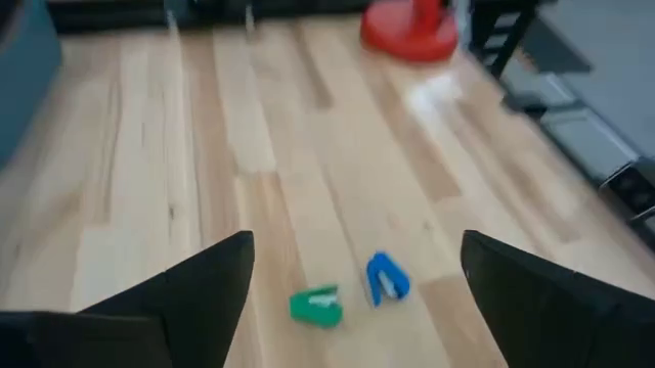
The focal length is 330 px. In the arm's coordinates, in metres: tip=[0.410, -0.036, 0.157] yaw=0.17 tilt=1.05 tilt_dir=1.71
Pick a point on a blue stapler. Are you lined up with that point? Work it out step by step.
Blue stapler: at (387, 277)
Where the gripper would land, going straight down: (333, 362)
Error right in the picture ≈ 0.041 m
Error up in the picture ≈ 0.058 m
Picture right, in the arm's axes = (cos(yaw), sin(yaw)) = (cos(0.17), sin(0.17)) = (0.986, 0.169)
Picture up, in the arm's axes = (-sin(yaw), cos(yaw)) = (-0.169, 0.986)
Move = error right × picture right + error up × picture up = 0.041 × (0.986, 0.169) + 0.058 × (-0.169, 0.986) = (0.031, 0.064) m
Goal = tip + move = (0.410, -0.036) + (0.031, 0.064) = (0.441, 0.028) m
Distance to move = √(0.031² + 0.064²) = 0.071 m
Lined up (within 0.02 m)? 0.071 ≥ 0.02, so no
